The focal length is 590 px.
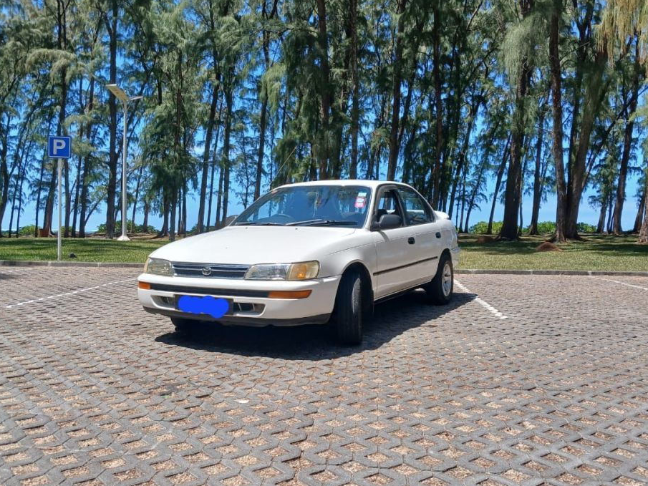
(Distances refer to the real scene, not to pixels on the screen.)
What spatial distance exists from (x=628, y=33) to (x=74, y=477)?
19.1 metres

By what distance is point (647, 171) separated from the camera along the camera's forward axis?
23.4 m

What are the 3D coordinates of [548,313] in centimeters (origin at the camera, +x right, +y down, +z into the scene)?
(305, 95, 809)

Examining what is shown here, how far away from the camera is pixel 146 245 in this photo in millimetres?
22718

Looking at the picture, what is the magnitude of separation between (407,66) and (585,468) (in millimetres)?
23787

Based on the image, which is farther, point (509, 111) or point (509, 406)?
point (509, 111)

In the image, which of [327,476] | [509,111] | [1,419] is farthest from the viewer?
[509,111]

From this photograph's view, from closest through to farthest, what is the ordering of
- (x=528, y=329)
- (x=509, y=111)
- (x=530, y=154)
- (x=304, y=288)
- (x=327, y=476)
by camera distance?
(x=327, y=476) → (x=304, y=288) → (x=528, y=329) → (x=509, y=111) → (x=530, y=154)

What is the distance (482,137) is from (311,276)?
32.8 m

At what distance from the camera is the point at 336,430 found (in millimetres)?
3533

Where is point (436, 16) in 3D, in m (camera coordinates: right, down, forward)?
(4.55, -9.20, 24.13)

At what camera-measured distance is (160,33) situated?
32.5 metres

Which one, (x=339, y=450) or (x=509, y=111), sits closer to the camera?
(x=339, y=450)

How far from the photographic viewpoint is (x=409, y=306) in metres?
8.41

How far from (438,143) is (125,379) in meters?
23.4

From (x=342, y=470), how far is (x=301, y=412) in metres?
0.88

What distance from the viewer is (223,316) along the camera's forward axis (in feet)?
17.4

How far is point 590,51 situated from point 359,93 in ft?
35.1

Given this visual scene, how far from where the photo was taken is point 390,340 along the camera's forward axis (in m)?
6.16

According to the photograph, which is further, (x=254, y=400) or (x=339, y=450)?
(x=254, y=400)

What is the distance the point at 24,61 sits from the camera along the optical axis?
33.7 metres

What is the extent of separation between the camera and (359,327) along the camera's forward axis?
5.75m

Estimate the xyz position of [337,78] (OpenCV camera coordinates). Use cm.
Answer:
(56, -684, 2462)
